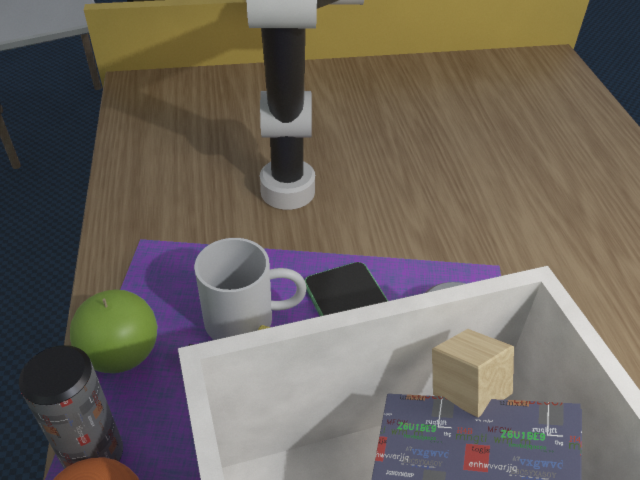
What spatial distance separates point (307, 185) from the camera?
0.812 m

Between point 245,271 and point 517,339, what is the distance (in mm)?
287

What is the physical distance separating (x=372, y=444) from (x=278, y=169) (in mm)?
355

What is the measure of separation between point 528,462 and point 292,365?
0.593 feet

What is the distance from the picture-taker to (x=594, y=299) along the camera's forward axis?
2.401 ft

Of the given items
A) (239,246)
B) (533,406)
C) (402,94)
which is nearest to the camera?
(533,406)

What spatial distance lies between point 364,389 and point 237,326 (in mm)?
159

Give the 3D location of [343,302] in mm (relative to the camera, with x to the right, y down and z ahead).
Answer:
(26, 68, 708)

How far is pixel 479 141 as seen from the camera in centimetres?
94.0

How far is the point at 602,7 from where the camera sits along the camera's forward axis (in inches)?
128.26

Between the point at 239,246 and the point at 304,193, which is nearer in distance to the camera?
the point at 239,246

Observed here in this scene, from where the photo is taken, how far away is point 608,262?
0.773 metres

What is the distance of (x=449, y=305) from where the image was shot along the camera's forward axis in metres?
0.504

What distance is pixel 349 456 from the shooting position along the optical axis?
58.7 centimetres

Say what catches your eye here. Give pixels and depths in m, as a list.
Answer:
- mug (238,272): 0.697 m
- can (70,405): 0.486 m

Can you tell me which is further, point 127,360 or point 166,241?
point 166,241

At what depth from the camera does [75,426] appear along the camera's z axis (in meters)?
0.505

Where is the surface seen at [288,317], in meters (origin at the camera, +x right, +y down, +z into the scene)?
(-0.034, 0.084, 0.702)
